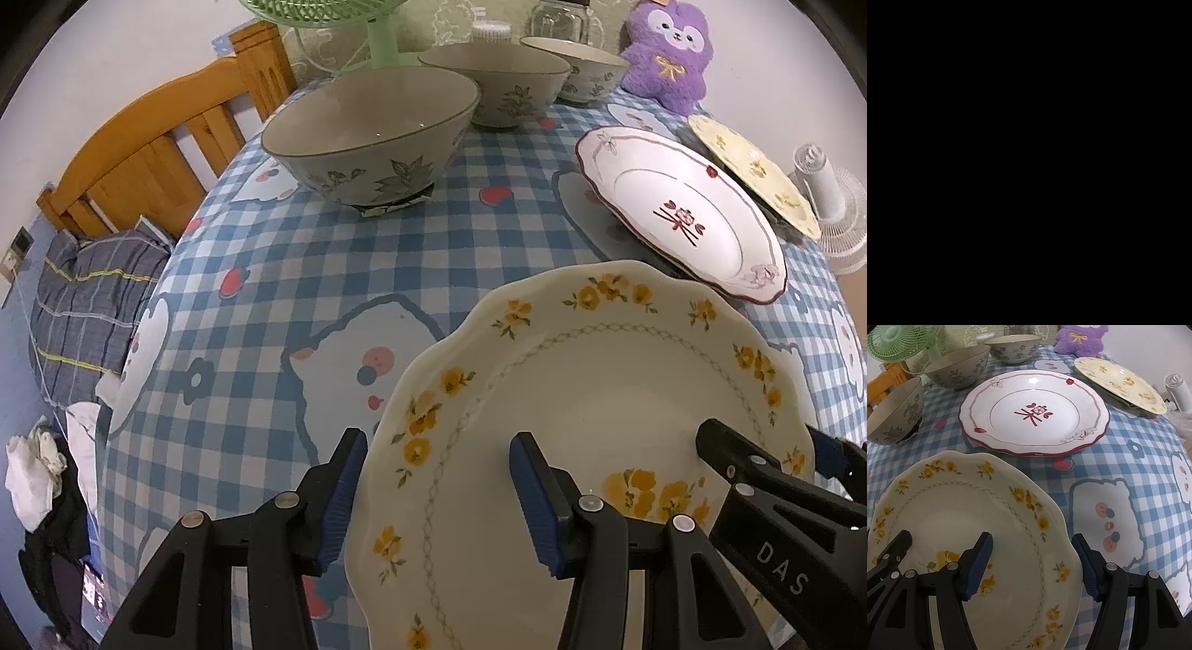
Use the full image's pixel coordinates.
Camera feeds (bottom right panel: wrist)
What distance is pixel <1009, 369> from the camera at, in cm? 25.9 cm
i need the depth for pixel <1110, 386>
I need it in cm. 17.9 cm
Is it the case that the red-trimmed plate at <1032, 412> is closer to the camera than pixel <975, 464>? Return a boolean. false
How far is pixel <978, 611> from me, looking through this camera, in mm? 95 mm
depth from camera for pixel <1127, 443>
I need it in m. 0.172 m
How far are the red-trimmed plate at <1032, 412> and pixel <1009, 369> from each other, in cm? 18.4 cm
